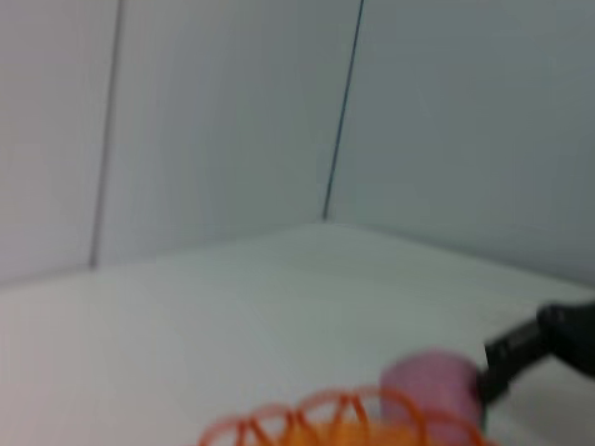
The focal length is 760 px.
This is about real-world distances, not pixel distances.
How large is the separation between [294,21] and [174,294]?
311 millimetres

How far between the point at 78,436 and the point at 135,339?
0.397 feet

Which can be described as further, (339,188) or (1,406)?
(339,188)

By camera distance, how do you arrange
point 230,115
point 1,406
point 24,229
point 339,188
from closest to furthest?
point 1,406, point 24,229, point 230,115, point 339,188

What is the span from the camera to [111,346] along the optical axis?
46.5 centimetres

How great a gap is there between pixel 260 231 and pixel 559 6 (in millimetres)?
369

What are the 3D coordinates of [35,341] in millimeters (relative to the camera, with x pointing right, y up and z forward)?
(-154, -70, 457)

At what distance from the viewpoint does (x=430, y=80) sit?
81.0 centimetres

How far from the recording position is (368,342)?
52.9 cm

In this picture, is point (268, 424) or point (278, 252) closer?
point (268, 424)

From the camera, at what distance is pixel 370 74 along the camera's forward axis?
839 mm

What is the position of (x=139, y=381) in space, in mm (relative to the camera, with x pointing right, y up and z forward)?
(-87, -88, 426)

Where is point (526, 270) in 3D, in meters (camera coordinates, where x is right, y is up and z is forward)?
(0.237, -0.049, 0.788)

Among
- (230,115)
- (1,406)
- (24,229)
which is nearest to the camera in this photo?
(1,406)

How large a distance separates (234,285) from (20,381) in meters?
0.225

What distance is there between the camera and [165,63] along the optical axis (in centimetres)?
60.5

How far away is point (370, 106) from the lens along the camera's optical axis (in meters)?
0.844

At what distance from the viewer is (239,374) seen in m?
0.451

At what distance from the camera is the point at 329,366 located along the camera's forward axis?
47.9 centimetres

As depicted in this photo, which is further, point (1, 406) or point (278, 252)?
point (278, 252)

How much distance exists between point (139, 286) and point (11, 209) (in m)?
0.108

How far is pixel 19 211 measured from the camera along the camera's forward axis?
52.7cm

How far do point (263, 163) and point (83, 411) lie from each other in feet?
1.311
